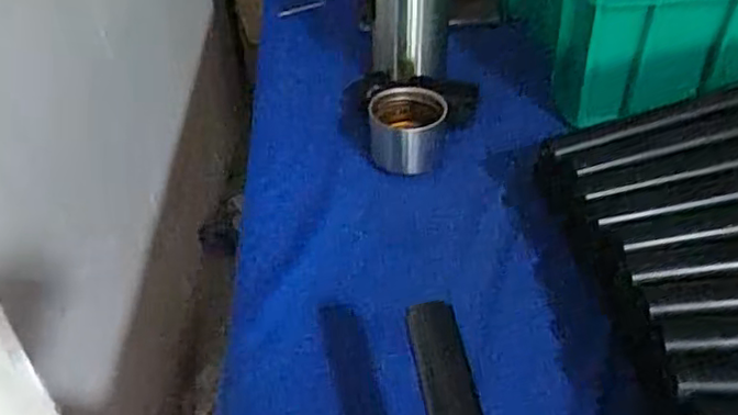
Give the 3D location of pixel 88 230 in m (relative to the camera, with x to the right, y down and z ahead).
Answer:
(-0.310, 0.025, 0.783)

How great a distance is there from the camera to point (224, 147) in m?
1.575

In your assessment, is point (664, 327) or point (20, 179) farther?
point (20, 179)

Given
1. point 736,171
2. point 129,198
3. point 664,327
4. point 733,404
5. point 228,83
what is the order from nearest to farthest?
point 733,404
point 664,327
point 736,171
point 129,198
point 228,83

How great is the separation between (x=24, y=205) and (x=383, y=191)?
0.411 meters

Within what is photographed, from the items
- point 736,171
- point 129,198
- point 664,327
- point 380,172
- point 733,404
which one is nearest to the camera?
point 733,404

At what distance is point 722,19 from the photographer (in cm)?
57.0

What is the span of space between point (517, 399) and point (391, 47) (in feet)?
1.156

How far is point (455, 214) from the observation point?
1.730 ft

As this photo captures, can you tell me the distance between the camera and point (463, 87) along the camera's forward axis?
0.637 metres

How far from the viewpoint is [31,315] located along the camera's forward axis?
0.792 metres

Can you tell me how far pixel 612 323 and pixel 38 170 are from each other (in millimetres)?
575

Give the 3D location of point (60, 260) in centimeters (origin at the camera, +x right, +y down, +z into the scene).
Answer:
(-34.0, 5.9, 78.3)

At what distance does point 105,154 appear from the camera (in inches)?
29.35

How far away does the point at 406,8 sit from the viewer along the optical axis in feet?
2.108

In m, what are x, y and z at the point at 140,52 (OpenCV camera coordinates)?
(-0.229, -0.155, 0.710)

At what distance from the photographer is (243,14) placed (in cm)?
141.8

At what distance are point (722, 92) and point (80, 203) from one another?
24.53 inches

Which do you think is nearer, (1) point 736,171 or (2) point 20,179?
(1) point 736,171

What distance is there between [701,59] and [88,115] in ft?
1.845

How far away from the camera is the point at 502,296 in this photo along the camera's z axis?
47.3 centimetres

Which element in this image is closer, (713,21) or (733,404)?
(733,404)

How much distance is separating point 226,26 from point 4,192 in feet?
2.706
